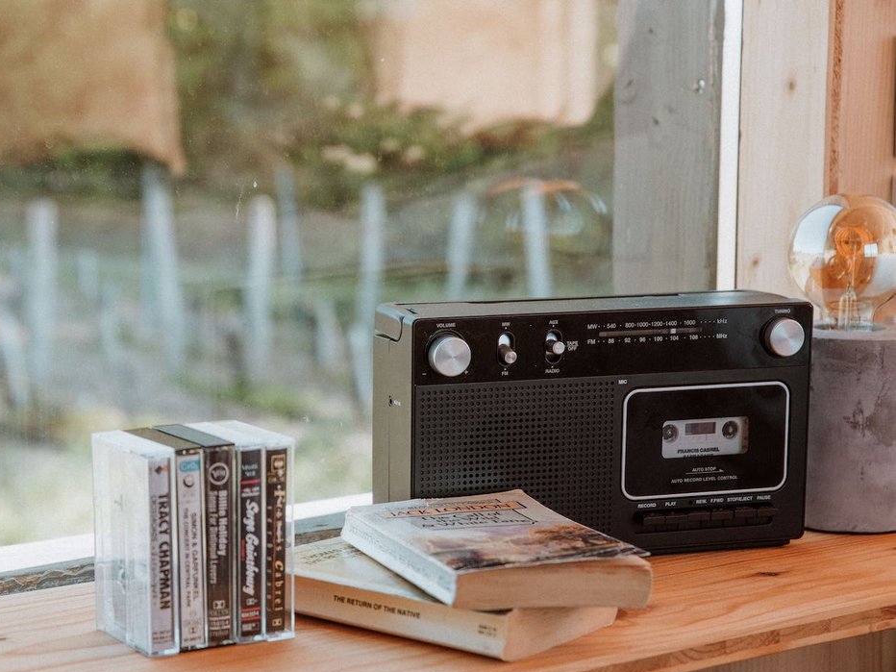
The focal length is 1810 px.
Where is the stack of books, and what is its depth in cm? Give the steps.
Location: (470, 574)
Edge pixels: (297, 566), (650, 581)
Size in the image = √((650 − 297)² + (581 − 566)²) = 353 px
Actual size ≈ 19.4 cm
Depth = focal length × actual size / size in the image = 1810 × 19.4 / 353 = 99.5 cm
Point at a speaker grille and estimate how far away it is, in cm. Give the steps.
Location: (521, 443)
Edge pixels: (412, 432), (617, 458)
Size in the image = √((617 − 412)² + (458 − 432)²) = 207 px
Actual size ≈ 12.6 cm
Depth = focal length × actual size / size in the image = 1810 × 12.6 / 207 = 110.2 cm
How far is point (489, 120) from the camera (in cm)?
134.5
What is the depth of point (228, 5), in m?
1.228
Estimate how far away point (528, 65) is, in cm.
135.2
